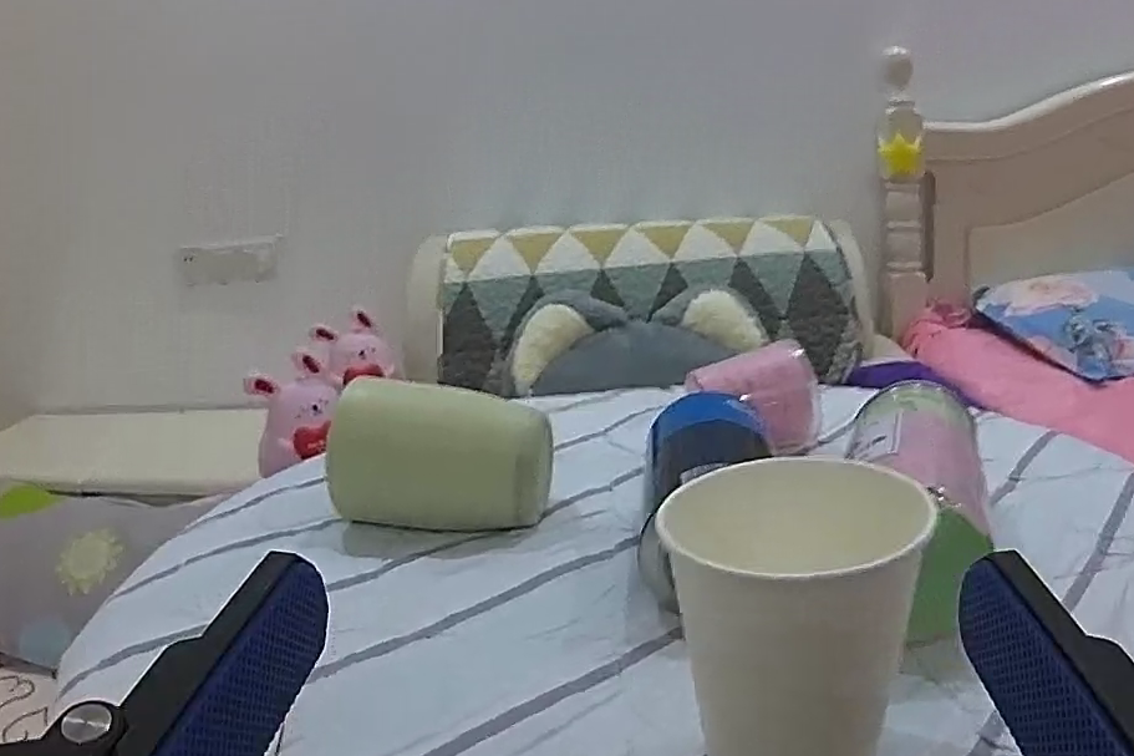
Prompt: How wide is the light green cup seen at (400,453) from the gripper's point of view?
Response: 2.8 inches.

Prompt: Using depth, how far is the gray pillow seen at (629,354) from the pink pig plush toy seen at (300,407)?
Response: 18.1 inches.

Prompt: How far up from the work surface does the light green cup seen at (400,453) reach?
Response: 2.6 inches.

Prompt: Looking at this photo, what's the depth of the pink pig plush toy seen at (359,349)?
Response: 39.1 inches.

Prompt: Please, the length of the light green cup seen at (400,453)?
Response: 4.4 inches.

